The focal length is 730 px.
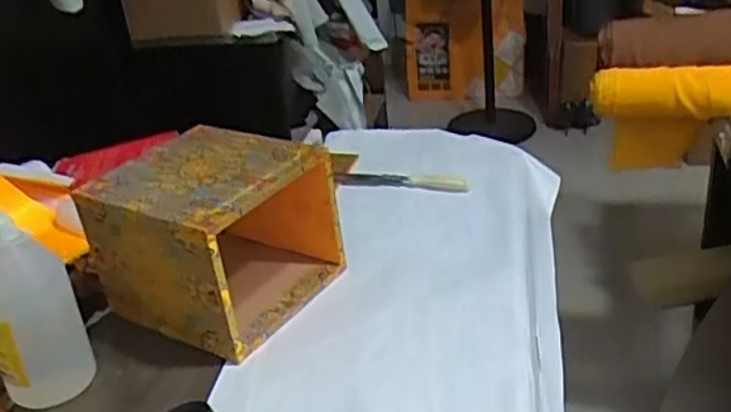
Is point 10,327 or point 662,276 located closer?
point 10,327

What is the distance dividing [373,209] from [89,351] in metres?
0.363

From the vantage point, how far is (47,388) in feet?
2.119

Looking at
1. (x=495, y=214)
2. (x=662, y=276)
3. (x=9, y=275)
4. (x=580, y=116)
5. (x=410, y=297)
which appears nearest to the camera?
(x=9, y=275)

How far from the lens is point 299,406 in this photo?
596 millimetres

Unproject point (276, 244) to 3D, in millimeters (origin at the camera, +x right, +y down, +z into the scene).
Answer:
(-101, 44, 834)

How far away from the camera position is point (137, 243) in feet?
2.209

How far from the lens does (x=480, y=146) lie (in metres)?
0.997

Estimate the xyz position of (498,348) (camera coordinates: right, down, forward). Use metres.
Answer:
(0.124, 0.134, 0.688)

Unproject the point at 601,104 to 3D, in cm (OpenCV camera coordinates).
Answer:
(34.4, -14.8, 107.1)

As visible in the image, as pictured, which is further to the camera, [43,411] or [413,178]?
[413,178]

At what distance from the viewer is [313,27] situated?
160.7 cm

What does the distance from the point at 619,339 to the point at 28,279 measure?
1.272m

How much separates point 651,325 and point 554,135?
1234 millimetres

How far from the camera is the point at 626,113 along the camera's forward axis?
1033 mm

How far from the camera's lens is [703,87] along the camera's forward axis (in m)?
0.976

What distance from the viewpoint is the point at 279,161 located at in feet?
2.316

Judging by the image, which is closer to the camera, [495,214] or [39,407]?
[39,407]

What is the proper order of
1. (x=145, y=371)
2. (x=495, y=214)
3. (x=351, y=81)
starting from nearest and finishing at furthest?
(x=145, y=371) < (x=495, y=214) < (x=351, y=81)

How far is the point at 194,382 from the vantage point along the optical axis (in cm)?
64.7

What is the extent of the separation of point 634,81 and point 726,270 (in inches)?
29.70

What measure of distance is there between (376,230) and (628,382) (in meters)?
0.948

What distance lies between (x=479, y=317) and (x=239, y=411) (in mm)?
253
